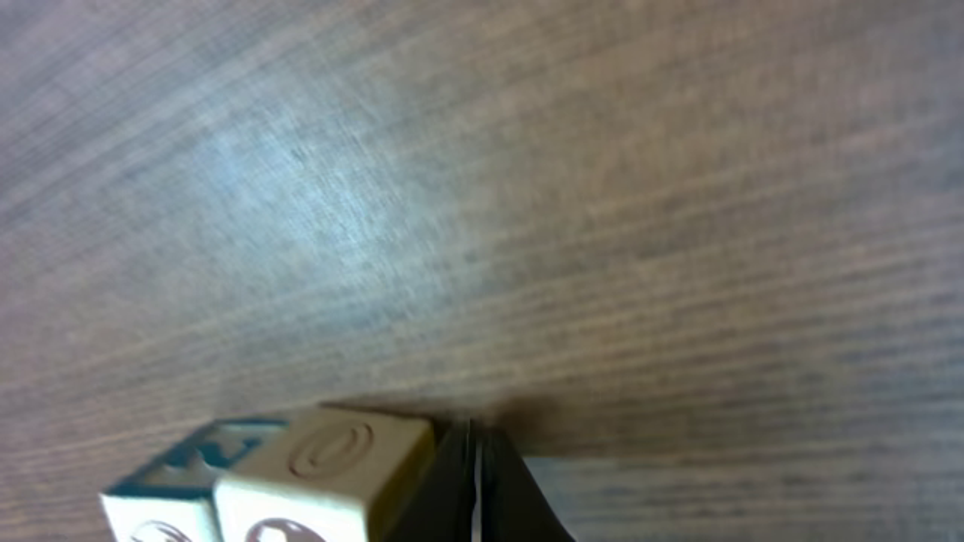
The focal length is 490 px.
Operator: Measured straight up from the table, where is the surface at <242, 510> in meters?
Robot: 0.030 m
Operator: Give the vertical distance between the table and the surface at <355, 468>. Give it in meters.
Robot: 0.021 m
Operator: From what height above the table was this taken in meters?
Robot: 0.086 m
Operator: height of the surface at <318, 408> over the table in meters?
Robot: 0.000 m
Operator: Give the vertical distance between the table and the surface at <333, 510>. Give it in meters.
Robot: 0.030 m
